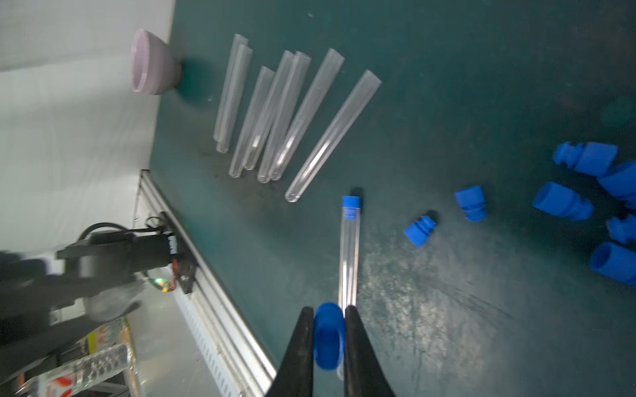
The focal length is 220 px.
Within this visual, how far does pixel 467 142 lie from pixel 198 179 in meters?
0.435

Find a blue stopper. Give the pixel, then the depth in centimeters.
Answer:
[329,336], 8.0 centimeters

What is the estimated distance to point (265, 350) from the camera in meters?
0.293

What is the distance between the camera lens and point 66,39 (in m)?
0.460

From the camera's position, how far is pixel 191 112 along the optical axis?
0.455 metres

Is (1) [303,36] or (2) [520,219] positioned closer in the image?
(2) [520,219]

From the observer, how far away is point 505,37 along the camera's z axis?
0.152 metres

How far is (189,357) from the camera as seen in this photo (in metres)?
0.420

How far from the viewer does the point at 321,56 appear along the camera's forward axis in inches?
9.83

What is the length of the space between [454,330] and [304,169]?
0.193m

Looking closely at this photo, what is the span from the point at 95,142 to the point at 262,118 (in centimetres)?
52.9

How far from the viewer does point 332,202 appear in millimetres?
234

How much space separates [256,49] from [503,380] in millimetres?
420

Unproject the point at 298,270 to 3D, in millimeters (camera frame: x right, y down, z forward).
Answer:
(-31, 84, 260)

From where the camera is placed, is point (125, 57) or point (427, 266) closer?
point (427, 266)

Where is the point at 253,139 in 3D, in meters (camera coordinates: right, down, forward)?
(-0.102, -0.072, 0.320)

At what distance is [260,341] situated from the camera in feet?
0.987

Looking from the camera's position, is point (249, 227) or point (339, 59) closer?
point (339, 59)
